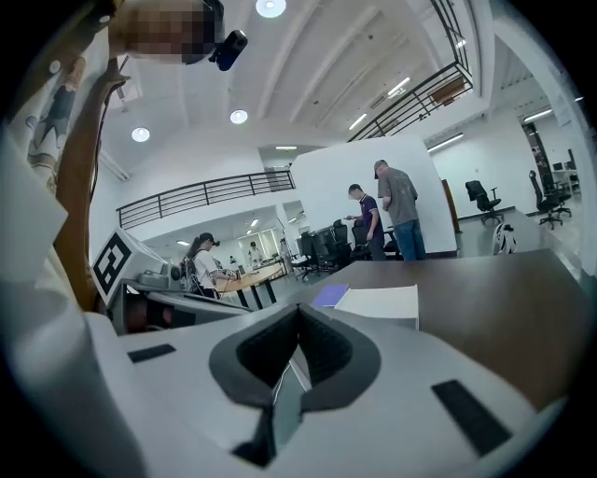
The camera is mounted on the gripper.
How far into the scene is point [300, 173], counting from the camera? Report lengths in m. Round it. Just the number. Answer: 4.5
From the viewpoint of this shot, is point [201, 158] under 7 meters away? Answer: Yes.
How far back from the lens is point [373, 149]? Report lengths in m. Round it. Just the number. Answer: 2.3
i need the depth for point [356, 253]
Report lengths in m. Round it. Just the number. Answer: 2.5
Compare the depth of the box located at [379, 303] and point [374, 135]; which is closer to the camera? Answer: box located at [379, 303]
